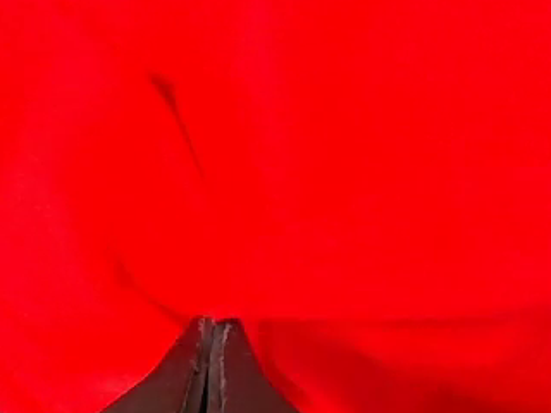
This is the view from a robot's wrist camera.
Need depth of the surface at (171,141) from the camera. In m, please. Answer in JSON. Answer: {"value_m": 0.257}
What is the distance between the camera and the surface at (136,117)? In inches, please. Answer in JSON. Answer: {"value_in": 10.2}
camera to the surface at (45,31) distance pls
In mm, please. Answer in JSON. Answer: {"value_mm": 265}
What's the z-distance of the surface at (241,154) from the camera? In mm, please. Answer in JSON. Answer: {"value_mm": 239}
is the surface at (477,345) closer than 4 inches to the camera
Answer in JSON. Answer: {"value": false}
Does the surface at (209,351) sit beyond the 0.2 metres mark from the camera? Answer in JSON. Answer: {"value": false}
